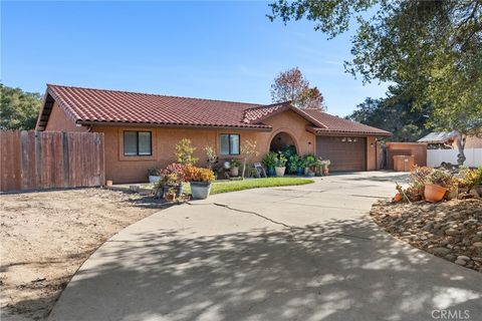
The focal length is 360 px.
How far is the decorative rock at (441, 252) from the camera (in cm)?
507.8
